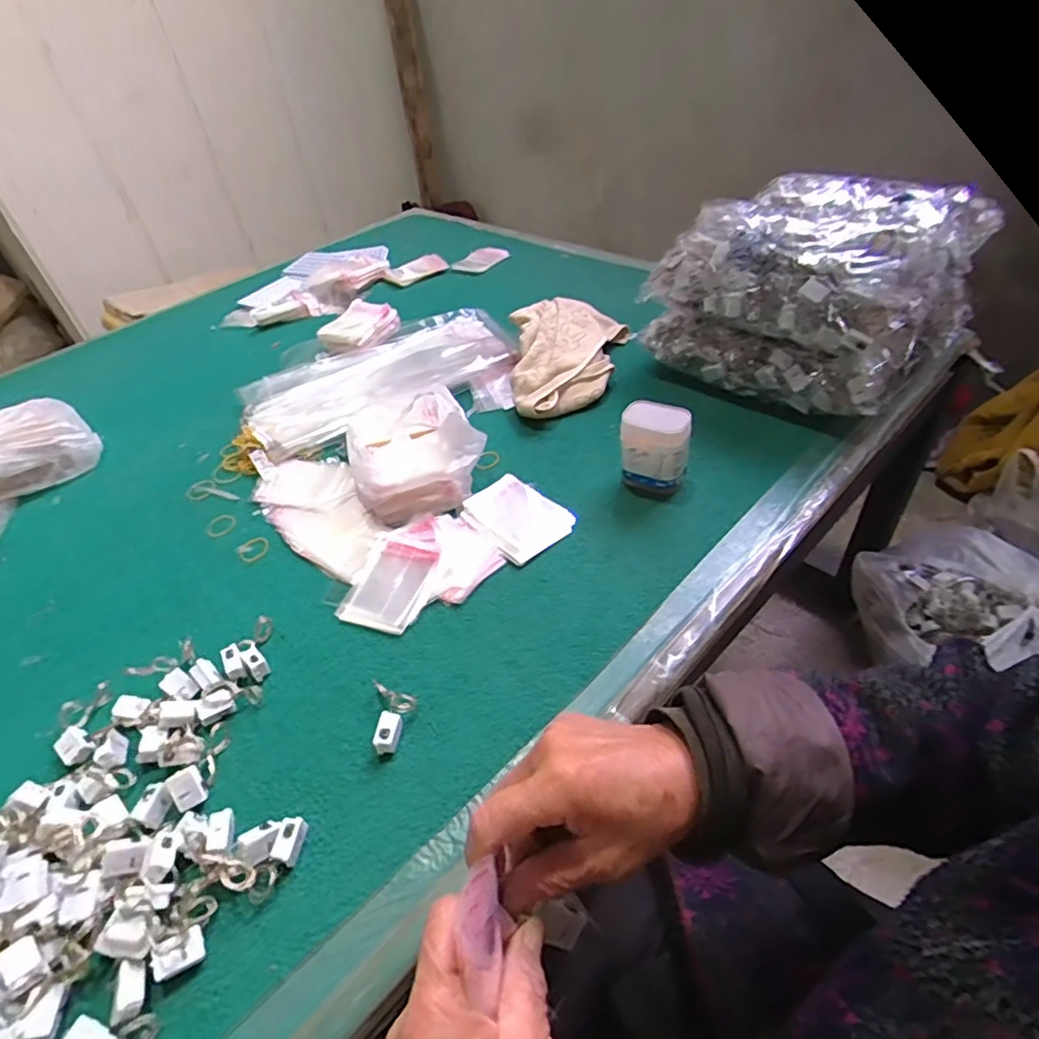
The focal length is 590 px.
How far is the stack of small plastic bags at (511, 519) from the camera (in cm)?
61.5
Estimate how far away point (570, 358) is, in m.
0.76
